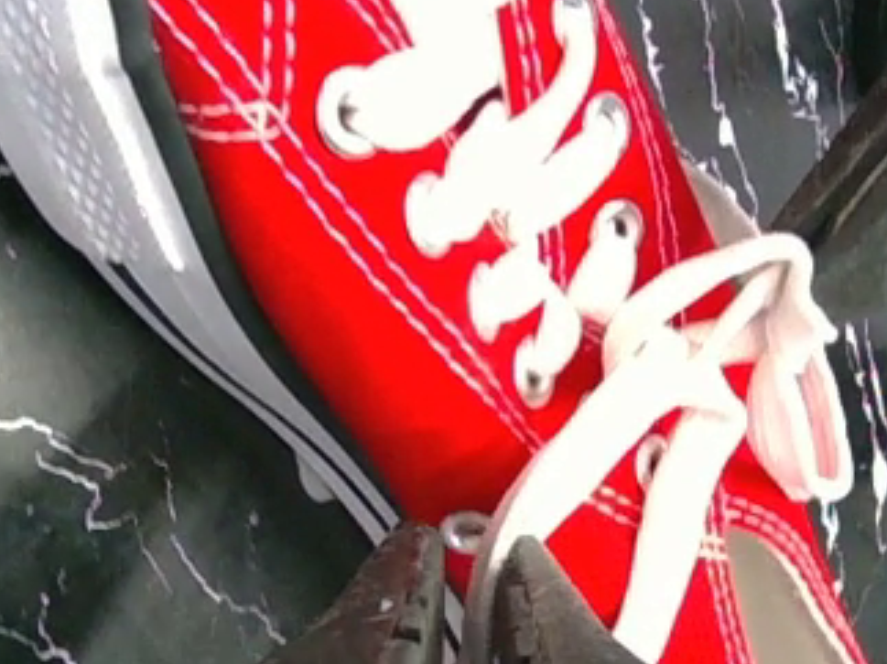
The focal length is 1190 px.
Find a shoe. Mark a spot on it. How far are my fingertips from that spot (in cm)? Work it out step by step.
Where the fingertips would meet: pixel (465, 548), depth ≈ 14.9 cm
Shoe: pixel (289, 45), depth ≈ 12.2 cm
Forward = object depth - fingertip depth = 12.2 - 14.9 = -2.7 cm
Right of the fingertips ≈ -1.8 cm
Down from the fingertips ≈ -5.5 cm
Distance = √(forward² + right² + down²) = √((-2.7)² + (-1.8)² + (-5.5)²) = 6.4 cm
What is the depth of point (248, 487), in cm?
17.9
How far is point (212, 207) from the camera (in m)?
0.130
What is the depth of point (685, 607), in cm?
17.7
